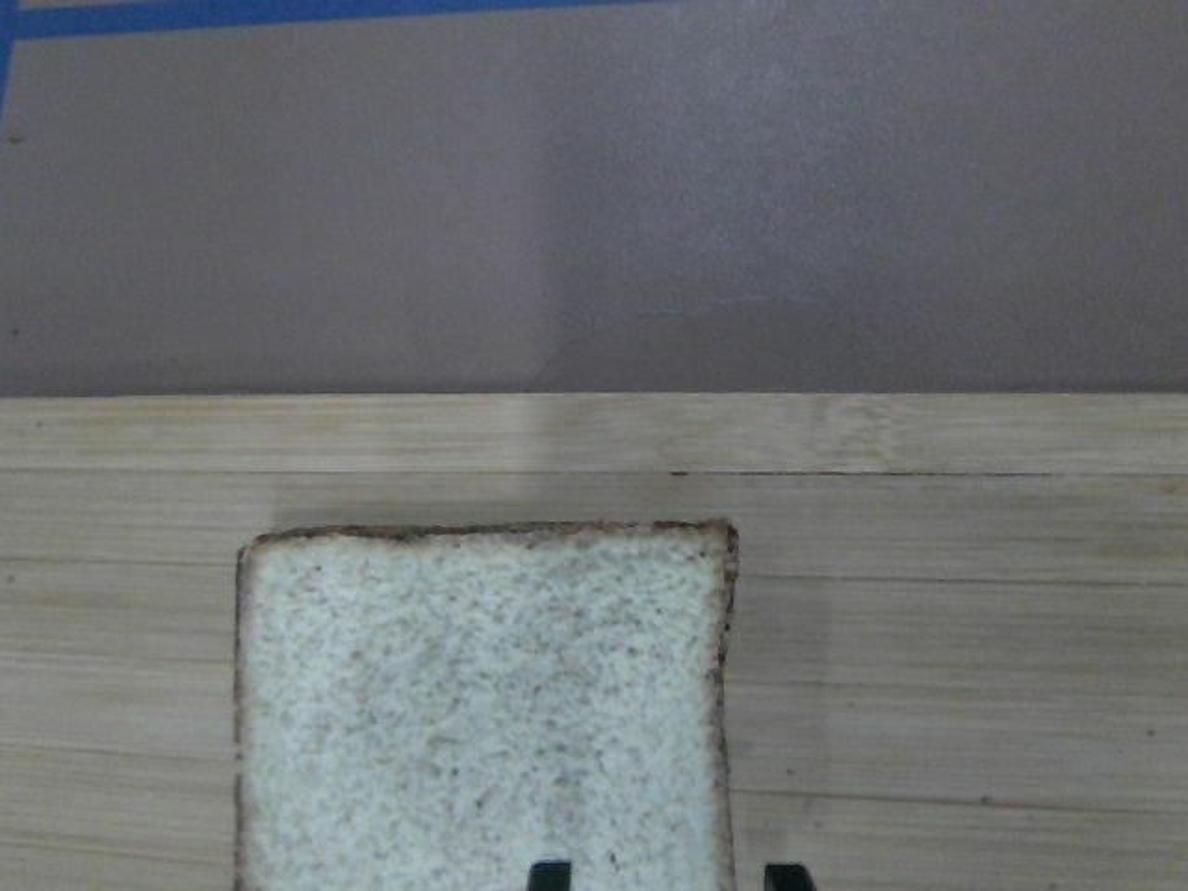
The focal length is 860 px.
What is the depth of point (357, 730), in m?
0.182
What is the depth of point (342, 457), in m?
0.207
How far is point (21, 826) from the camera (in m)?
0.205
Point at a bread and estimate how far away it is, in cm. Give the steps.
Pixel: (472, 704)
Opposite edges: (236, 706), (721, 706)
Apparent size = 721 − 236 = 485 px
Real size ≈ 10.4 cm
Distance from the camera = focal length × real size ÷ apparent size = 860 × 10.4 ÷ 485 = 18.4 cm
